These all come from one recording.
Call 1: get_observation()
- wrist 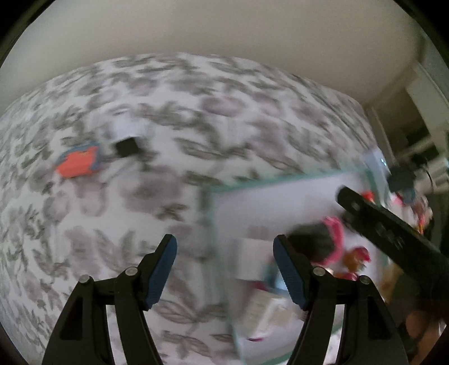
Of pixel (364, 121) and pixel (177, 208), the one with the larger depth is pixel (364, 121).
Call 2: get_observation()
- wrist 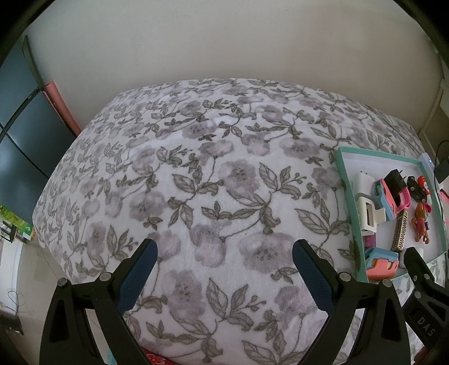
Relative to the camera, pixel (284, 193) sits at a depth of 9.8 in.
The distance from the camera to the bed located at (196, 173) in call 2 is 11.4 in.
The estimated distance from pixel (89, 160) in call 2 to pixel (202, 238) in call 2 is 16.3 in.
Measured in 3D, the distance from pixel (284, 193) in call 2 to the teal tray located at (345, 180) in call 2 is 4.1 in.
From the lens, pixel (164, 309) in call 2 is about 7.2 in away.
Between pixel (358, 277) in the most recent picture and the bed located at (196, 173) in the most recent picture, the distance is 11.8 in.
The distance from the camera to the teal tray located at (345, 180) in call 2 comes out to 8.7 in.
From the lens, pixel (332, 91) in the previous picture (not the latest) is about 12.2 in away.
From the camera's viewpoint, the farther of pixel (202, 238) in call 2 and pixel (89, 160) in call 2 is pixel (89, 160) in call 2.
